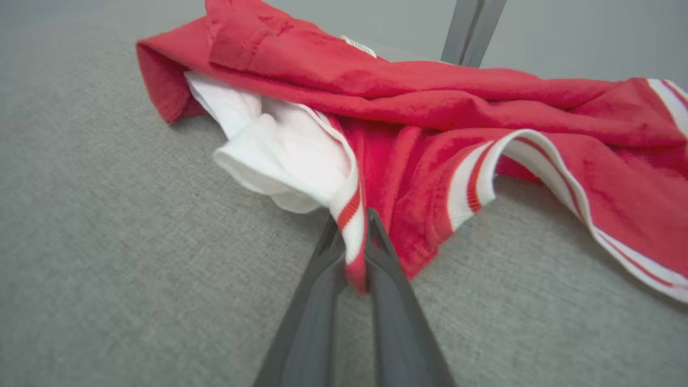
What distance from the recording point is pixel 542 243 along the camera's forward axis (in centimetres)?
11.4

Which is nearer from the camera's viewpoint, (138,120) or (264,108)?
(264,108)

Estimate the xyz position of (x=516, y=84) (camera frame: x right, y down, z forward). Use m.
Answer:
(0.106, -0.065, 0.159)

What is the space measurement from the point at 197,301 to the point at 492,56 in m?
0.56

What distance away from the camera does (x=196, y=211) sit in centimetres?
12.0

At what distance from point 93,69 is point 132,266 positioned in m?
0.20

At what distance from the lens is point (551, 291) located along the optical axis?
10.1cm

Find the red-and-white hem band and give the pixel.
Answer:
(352, 230)

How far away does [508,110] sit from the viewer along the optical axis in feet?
0.47

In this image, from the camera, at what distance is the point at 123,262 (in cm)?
10.5

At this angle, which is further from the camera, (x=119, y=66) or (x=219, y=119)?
(x=119, y=66)

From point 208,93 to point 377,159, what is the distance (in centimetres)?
9.0

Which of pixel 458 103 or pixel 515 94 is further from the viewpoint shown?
pixel 515 94

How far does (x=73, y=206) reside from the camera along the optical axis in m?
0.12

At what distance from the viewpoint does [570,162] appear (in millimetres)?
127

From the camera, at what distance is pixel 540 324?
0.306ft

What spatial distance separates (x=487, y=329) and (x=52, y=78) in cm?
33.2

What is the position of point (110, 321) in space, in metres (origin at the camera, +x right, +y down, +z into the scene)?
(-0.083, 0.047, 0.092)
